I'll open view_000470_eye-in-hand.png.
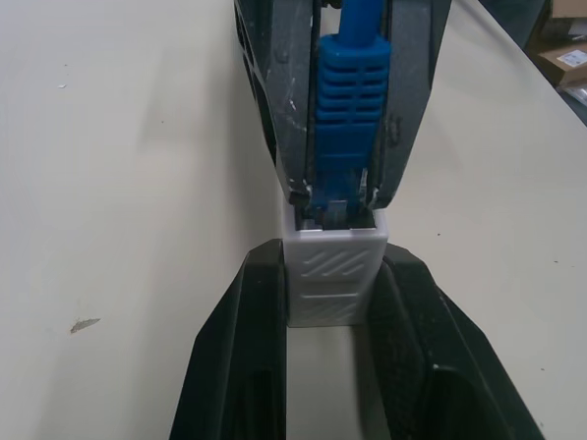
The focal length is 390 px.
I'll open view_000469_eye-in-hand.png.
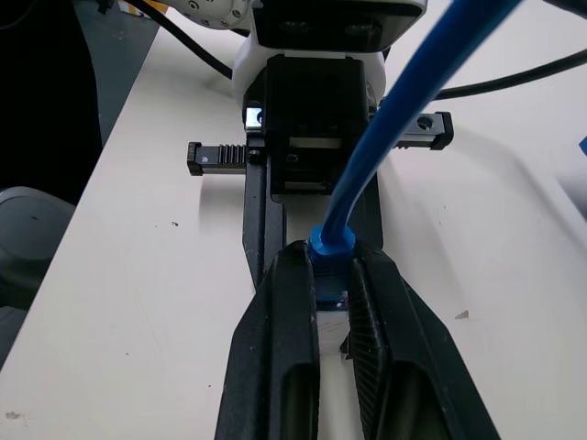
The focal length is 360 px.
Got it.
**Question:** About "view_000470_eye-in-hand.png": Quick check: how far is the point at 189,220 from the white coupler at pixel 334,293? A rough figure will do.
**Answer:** ~0.06 metres

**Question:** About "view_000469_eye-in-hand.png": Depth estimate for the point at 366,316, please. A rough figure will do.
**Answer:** ~0.07 metres

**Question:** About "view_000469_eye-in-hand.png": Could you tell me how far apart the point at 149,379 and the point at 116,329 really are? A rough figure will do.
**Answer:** ~0.02 metres

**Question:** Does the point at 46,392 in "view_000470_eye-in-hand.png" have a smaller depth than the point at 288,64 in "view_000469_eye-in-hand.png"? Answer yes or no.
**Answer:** yes

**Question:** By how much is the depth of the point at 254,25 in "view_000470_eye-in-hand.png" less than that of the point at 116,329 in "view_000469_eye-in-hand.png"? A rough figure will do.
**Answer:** 0.07 metres

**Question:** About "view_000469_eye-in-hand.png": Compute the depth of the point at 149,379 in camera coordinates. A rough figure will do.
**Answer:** ~0.13 metres

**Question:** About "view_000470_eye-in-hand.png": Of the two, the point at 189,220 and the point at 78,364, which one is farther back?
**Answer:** the point at 189,220

